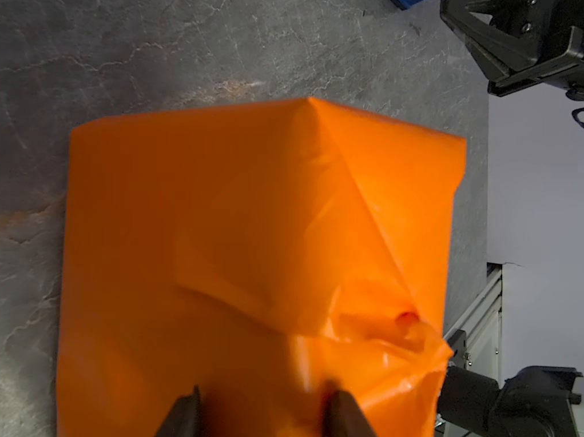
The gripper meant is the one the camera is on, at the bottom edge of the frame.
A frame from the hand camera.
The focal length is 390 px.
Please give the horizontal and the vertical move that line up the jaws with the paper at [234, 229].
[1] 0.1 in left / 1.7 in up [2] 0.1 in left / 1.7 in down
1

